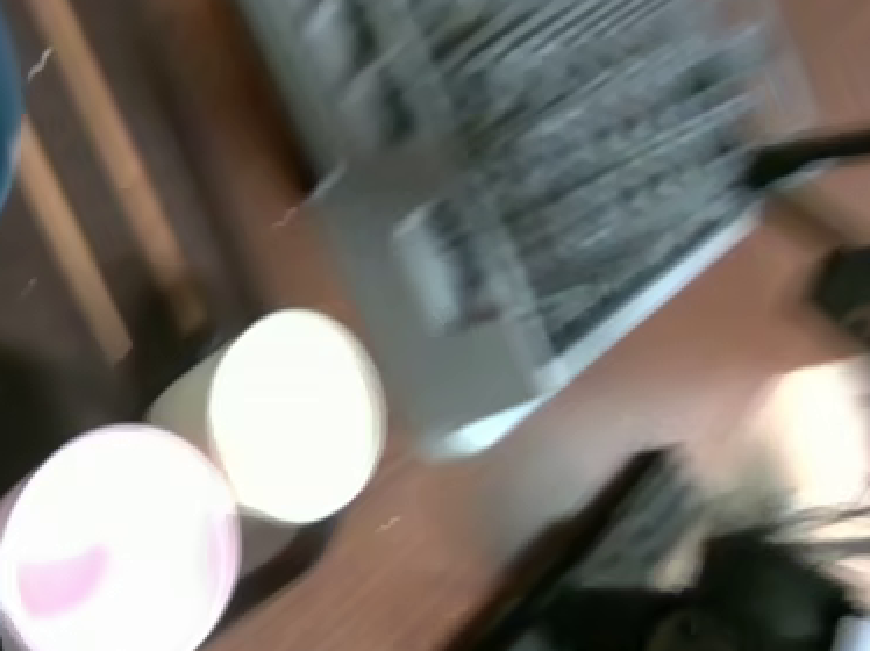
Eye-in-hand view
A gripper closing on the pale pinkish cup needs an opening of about 0.083 m.
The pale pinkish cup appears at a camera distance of 0.244 m.
